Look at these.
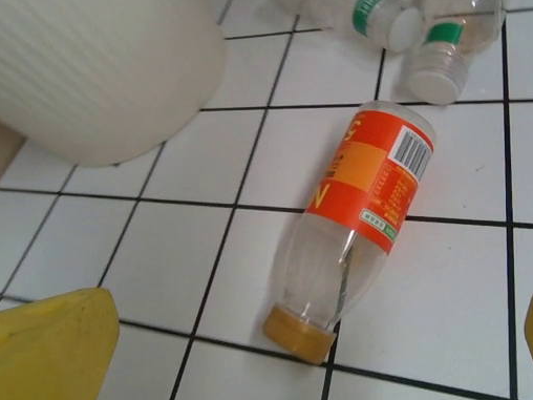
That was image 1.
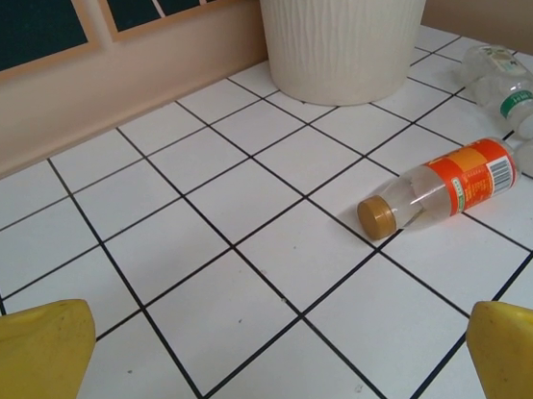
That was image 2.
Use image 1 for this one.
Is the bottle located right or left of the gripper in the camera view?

right

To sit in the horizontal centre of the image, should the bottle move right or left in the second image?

left

